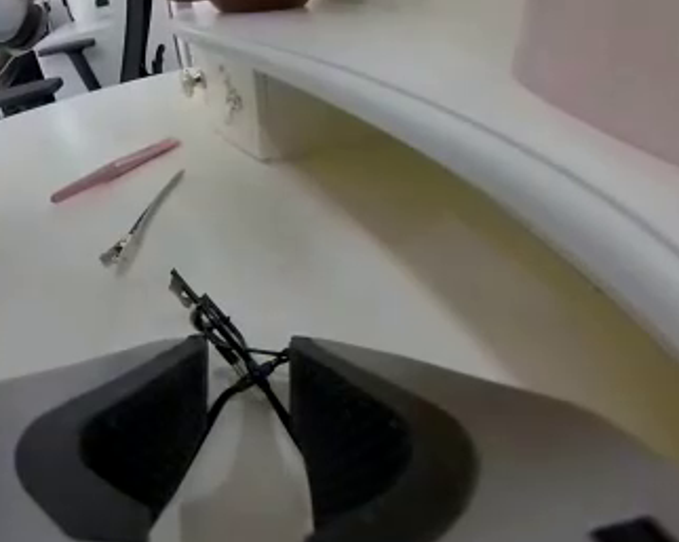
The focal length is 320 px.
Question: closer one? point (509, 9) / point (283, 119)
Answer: point (509, 9)

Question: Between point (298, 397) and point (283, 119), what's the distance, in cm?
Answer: 15.6

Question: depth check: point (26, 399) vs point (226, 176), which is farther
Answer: point (226, 176)

